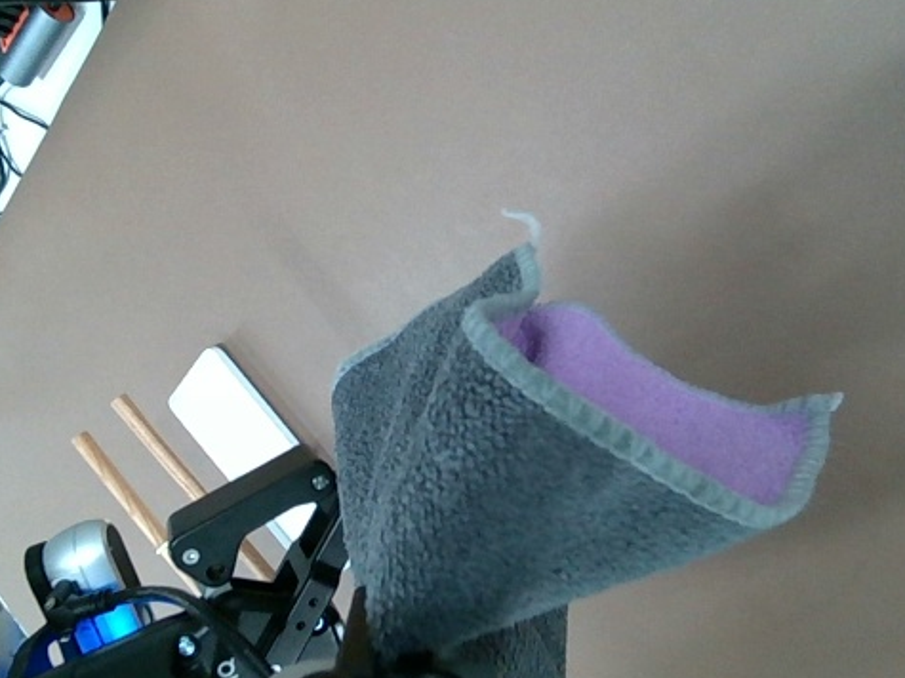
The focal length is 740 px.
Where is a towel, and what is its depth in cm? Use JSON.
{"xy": [528, 467], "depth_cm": 11.5}
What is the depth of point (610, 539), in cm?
11.8
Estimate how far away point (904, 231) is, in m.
0.393
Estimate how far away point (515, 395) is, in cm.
11.1
